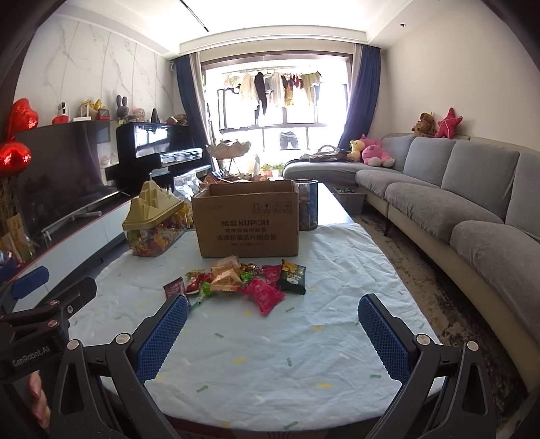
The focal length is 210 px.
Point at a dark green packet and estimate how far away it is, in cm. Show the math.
Location: (293, 277)
Opposite edges: (280, 274), (305, 281)
Size in pixels = sqrt((305 - 280)**2 + (281 - 274)**2) = 26 px
True size ~ 4.7 cm
Depth = focal length * true size / size in pixels = 210 * 4.7 / 26 = 38.0 cm
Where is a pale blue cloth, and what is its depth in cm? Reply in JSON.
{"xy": [287, 355], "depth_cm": 23.6}
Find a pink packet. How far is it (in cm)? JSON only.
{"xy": [265, 295], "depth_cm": 32.0}
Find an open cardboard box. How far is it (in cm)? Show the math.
Location: (248, 221)
Opposite edges: (193, 220), (298, 218)
Size in pixels = sqrt((298 - 193)**2 + (220 - 218)**2) = 105 px
True size ~ 22.8 cm
Depth = focal length * true size / size in pixels = 210 * 22.8 / 105 = 45.6 cm
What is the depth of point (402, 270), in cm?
100.7
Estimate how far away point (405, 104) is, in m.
1.871
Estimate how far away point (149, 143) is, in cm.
177.3
